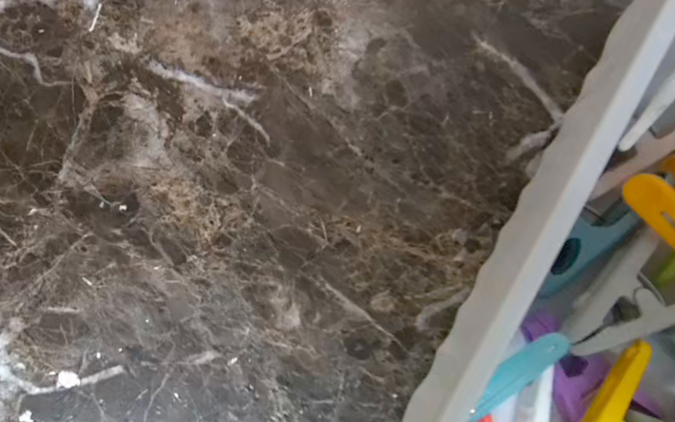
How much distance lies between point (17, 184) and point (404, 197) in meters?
0.162

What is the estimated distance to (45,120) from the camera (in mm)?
202

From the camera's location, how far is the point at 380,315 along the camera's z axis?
21.3 cm

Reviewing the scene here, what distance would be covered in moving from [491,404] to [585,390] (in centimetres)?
3.3

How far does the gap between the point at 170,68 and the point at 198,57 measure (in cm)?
1.3

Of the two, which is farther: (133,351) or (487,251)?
(487,251)

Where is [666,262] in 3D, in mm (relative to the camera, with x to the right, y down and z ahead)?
(105, 17, 212)

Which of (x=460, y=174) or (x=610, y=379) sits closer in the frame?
(x=610, y=379)

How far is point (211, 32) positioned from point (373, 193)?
92mm

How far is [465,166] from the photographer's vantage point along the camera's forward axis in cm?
22.3

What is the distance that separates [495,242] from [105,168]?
0.158 metres

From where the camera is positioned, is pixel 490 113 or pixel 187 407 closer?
pixel 187 407

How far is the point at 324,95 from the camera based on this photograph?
8.61 inches

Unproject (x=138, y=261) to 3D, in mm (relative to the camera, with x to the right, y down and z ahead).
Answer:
(-82, 20, 201)

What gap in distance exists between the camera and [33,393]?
19.0cm

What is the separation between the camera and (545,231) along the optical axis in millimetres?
153

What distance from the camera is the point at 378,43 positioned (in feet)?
0.734

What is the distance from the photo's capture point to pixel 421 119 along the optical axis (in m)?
0.222

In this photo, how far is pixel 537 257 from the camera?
0.152 metres

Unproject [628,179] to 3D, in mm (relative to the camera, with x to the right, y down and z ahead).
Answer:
(94, -10, 211)
